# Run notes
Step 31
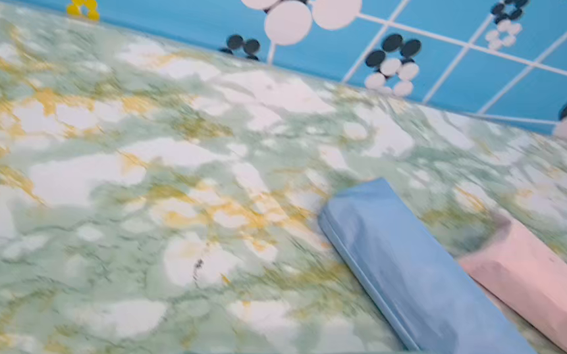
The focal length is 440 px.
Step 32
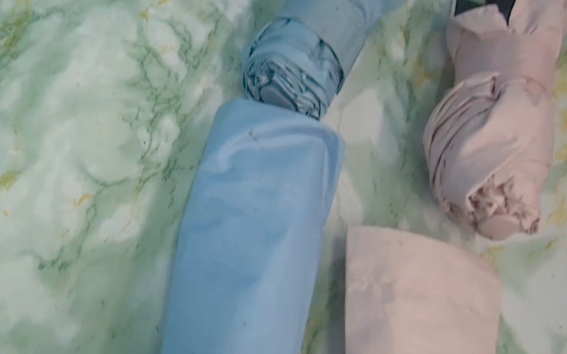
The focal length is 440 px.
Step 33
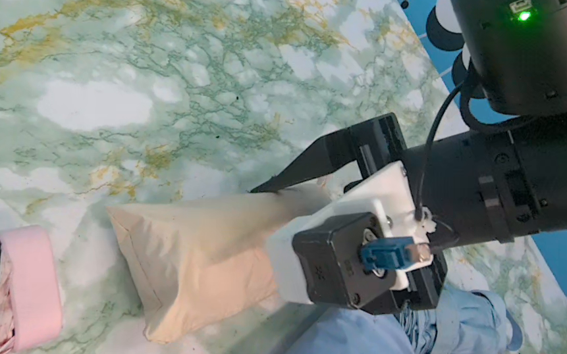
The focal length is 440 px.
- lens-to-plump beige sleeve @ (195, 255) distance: 24.3 centimeters.
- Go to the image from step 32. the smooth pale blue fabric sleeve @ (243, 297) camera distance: 18.4 centimeters.
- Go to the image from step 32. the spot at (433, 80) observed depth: 30.3 centimeters.
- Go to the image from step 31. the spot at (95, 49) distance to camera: 42.7 centimeters.
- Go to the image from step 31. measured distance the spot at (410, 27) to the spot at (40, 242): 48.0 centimeters.
